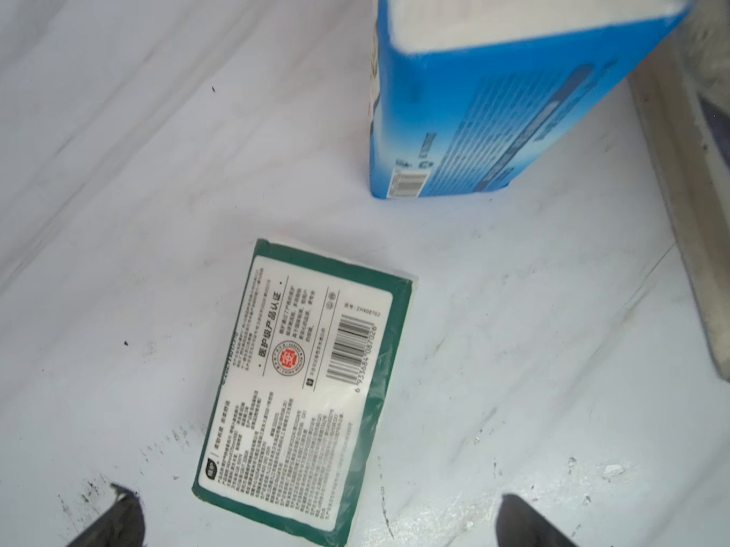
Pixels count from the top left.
[request] When shrinking the frame from the right edge only, which survives the crop longest, the barcode or the blue pack?
[reply] the barcode
[request] I want to add a text label beside the blue pack on its side away from the gripper. Should it go to the right or left of the blue pack?
[reply] right
